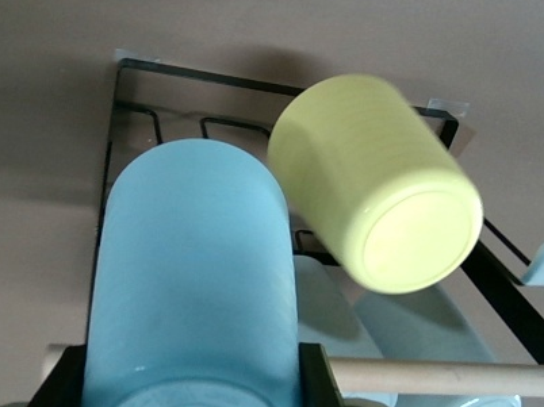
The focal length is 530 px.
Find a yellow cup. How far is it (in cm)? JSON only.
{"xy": [376, 183], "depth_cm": 19.3}
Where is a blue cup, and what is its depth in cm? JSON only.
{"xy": [186, 310], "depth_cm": 12.7}
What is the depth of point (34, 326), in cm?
40.0
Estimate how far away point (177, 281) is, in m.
0.133
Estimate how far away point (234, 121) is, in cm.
33.9
